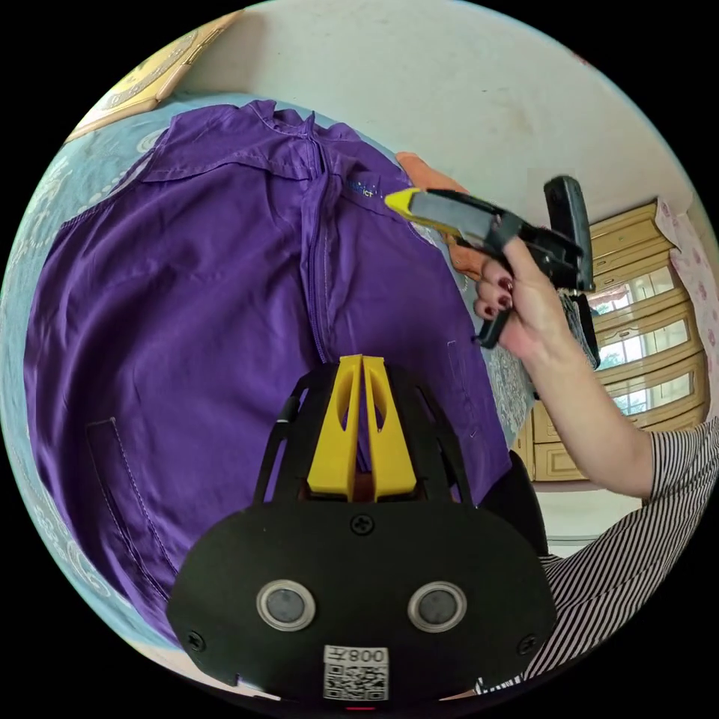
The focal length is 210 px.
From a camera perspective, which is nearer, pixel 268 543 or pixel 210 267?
pixel 268 543

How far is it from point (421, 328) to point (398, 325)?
0.05m

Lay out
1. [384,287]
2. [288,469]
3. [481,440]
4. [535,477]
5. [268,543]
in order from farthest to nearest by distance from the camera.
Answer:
[535,477] > [481,440] > [384,287] > [288,469] > [268,543]

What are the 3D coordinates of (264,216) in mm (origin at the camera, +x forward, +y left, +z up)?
(198, 118, 180)

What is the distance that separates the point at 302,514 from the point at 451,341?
37.9 centimetres

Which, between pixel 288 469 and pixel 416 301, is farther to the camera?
pixel 416 301

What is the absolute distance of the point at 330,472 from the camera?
0.07 metres

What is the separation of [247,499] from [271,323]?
0.507 feet

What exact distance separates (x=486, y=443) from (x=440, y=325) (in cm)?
27.0

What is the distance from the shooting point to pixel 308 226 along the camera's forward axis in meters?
0.21

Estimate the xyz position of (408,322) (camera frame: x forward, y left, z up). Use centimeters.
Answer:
(31.1, -6.9, 6.8)

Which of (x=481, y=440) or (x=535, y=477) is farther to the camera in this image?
(x=535, y=477)

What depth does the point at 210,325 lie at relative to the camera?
146 millimetres

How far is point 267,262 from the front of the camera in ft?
0.60

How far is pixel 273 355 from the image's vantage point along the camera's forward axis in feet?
0.58

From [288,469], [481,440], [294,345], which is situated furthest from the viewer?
[481,440]

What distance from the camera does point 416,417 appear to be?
0.09 m

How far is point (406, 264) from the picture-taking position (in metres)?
0.35

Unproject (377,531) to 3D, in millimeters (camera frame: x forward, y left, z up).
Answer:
(45, -4, -43)

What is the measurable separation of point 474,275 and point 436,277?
0.28m

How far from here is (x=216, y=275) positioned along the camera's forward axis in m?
0.16

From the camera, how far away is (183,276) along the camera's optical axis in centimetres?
13.8

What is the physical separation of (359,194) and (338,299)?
255mm
